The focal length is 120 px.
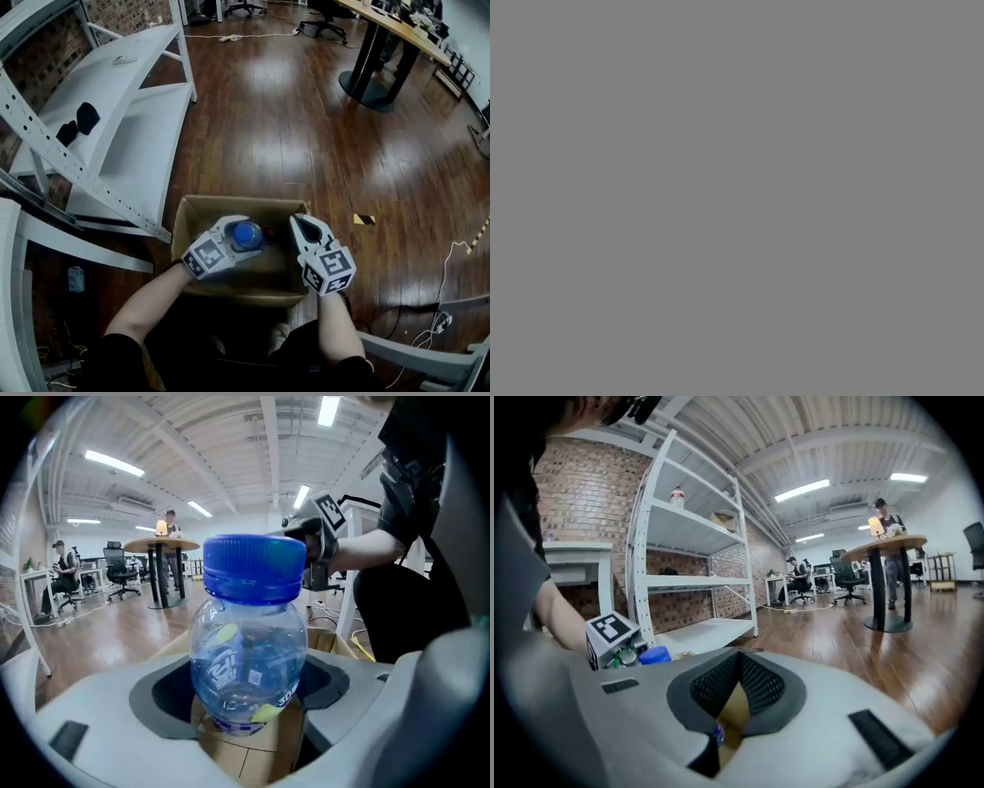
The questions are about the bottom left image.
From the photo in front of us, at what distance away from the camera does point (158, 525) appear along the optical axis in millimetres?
1237

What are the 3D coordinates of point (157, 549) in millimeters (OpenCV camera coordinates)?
(-955, -447, 1067)

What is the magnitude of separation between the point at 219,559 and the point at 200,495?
14.958 ft

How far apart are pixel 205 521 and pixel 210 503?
854mm

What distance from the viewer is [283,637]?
0.236 feet

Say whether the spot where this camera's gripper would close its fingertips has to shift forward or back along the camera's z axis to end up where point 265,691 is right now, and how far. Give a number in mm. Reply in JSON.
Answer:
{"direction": "back", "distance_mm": 44}

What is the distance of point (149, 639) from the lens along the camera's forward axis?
61.0 cm

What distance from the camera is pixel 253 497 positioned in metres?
3.489

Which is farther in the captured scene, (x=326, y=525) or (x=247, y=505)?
(x=247, y=505)

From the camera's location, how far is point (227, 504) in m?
3.466

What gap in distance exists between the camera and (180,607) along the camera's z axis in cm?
120.8

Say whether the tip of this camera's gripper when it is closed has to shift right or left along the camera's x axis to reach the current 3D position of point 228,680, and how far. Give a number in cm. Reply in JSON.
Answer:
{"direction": "left", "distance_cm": 1.9}

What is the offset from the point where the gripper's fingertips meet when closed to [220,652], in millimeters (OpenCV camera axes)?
(-23, -14, -43)

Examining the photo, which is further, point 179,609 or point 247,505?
point 247,505

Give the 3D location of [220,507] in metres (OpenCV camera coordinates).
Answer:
(-0.960, -3.278, 4.034)

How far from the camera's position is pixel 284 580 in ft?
0.201

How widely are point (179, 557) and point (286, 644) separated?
1.748 metres

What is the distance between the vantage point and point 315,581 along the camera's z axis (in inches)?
6.59

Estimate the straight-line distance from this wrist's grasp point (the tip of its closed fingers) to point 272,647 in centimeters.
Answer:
4.6

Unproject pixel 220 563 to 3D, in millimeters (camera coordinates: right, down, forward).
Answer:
(-13, -14, 62)

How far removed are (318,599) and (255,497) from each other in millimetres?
4058

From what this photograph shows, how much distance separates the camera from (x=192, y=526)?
433.3 centimetres

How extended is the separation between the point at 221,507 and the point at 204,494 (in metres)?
0.990

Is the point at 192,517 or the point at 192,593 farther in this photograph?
the point at 192,517

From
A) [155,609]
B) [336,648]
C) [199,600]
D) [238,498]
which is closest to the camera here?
[336,648]

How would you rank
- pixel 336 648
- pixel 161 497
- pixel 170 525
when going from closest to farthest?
1. pixel 336 648
2. pixel 170 525
3. pixel 161 497
